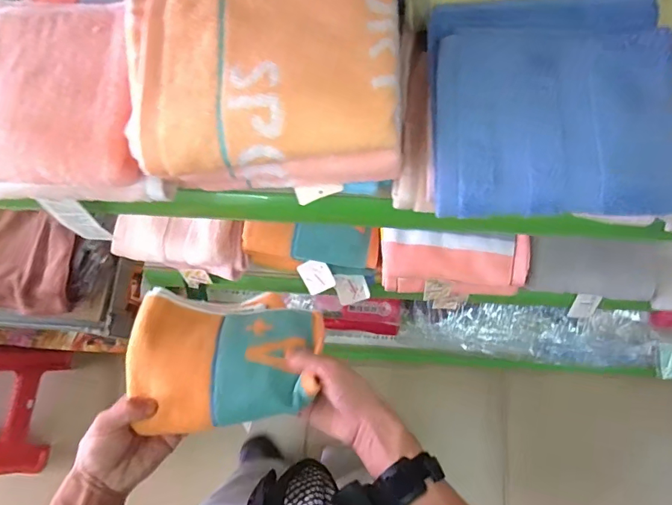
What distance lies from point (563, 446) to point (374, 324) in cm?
155.0

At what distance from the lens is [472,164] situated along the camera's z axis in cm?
31.7

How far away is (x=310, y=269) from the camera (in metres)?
0.664

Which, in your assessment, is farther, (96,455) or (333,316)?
(333,316)

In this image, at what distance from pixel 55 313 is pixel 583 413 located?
6.466ft

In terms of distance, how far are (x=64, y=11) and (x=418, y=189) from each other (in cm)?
32.4

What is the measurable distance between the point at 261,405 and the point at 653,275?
0.568 m

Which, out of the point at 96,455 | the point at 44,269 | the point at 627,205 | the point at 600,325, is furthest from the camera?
the point at 600,325

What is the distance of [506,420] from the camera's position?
48.91 inches

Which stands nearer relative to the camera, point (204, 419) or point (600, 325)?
point (204, 419)

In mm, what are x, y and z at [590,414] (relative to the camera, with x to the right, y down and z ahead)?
(1092, 693, 1752)

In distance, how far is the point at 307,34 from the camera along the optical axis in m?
0.319

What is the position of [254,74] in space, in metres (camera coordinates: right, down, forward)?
(-0.055, -0.121, 0.313)

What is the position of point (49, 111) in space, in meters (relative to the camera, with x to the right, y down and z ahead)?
(-0.208, -0.102, 0.345)

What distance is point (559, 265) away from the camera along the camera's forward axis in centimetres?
62.3

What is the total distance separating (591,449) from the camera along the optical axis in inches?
67.84

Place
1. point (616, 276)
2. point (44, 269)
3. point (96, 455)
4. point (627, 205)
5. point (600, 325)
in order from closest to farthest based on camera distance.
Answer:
point (627, 205) < point (96, 455) < point (616, 276) < point (44, 269) < point (600, 325)

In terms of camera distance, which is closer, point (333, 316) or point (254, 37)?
point (254, 37)

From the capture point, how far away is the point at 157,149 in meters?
0.315

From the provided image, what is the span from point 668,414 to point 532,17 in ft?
5.202

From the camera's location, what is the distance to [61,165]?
0.336 m

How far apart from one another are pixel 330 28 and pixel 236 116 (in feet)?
0.300

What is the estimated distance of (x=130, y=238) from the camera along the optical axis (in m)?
0.669
